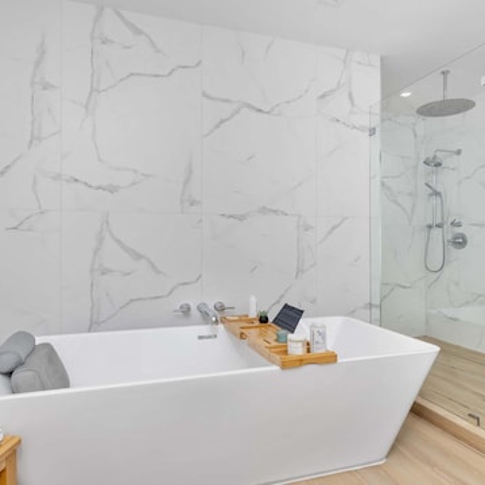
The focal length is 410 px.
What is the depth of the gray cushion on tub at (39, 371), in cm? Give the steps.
Opposite edges: (9, 377), (69, 378)
Physical span ≈ 26.1 cm
Apparent span = √((69 − 9)² + (378 − 377)²) = 60 px
Depth = focal length × physical span / apparent span = 410 × 26.1 / 60 = 178.3 cm
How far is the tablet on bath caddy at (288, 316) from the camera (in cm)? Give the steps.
Opposite edges: (294, 305), (281, 329)
Physical span ≈ 16.0 cm
Apparent span = √((294 − 281)² + (329 − 305)²) = 27 px
Depth = focal length × physical span / apparent span = 410 × 16.0 / 27 = 243.0 cm
